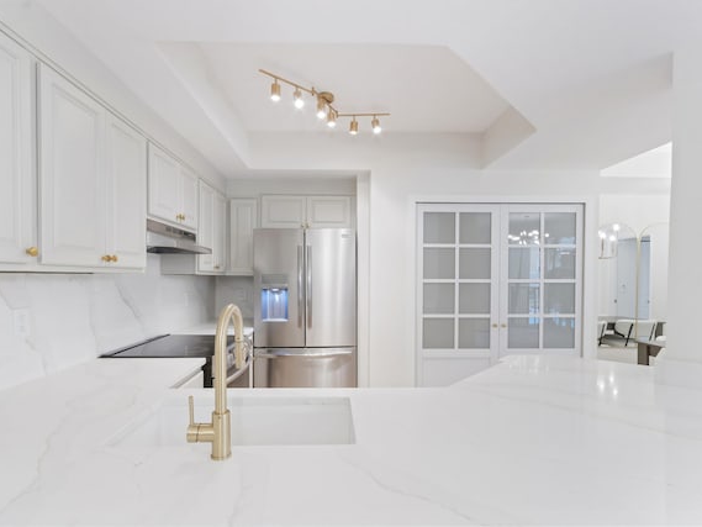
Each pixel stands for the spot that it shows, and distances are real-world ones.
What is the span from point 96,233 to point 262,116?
5.61ft

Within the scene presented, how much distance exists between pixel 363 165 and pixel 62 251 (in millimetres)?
2339

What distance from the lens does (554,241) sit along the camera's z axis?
3.24 metres

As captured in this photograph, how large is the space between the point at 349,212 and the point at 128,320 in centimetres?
210

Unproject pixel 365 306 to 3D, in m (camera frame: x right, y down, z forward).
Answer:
(0.13, 0.39, 3.22)

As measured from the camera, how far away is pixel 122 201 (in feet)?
5.62

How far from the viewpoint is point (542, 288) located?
3237 millimetres

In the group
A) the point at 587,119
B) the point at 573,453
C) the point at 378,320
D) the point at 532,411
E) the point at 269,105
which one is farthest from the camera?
the point at 378,320

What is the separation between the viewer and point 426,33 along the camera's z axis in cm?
136

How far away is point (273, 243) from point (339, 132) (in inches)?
44.8

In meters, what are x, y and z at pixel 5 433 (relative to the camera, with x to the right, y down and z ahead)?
(-0.93, 0.46, 0.96)

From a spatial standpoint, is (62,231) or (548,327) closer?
(62,231)

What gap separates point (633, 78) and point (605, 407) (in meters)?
1.50

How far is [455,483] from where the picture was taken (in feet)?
2.29

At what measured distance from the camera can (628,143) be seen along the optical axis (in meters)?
2.48

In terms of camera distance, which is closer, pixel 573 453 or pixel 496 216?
pixel 573 453

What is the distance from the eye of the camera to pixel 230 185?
3.56 meters

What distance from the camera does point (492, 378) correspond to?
54.4 inches

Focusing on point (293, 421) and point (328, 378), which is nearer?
point (293, 421)

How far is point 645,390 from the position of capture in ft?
4.09

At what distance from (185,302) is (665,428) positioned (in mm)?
3155

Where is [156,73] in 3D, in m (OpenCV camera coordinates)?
(-0.91, -0.88, 1.66)

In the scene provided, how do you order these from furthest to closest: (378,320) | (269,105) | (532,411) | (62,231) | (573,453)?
(378,320), (269,105), (62,231), (532,411), (573,453)
